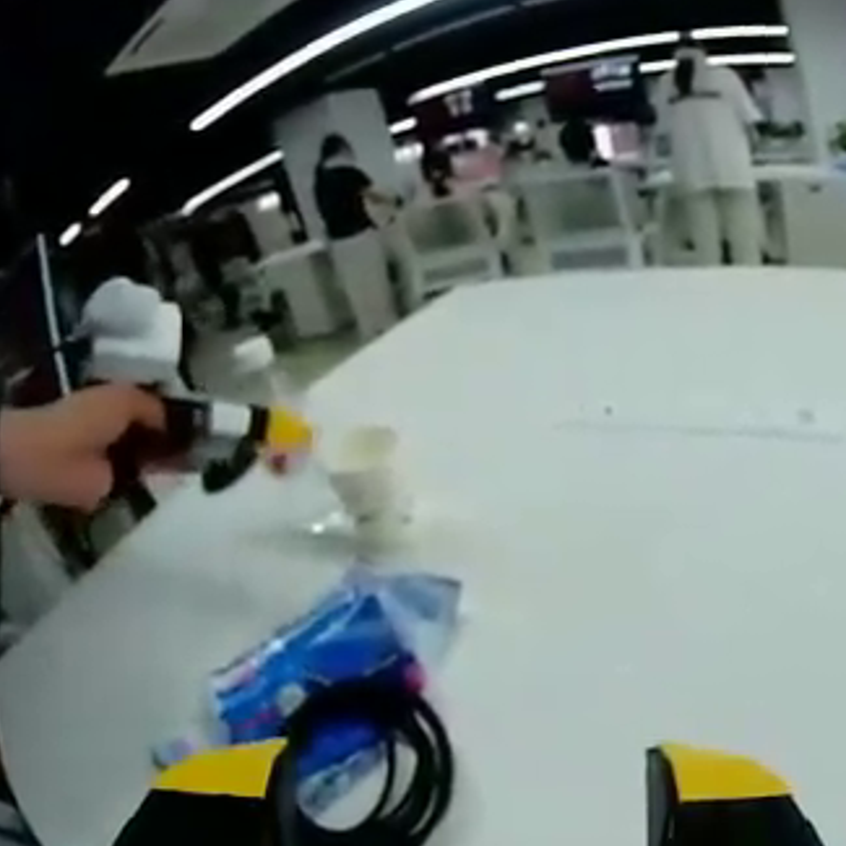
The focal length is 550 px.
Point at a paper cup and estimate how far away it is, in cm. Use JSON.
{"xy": [360, 456], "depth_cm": 41.9}
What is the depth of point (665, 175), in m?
2.41
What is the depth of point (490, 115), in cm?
282.9
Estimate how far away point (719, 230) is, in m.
2.28
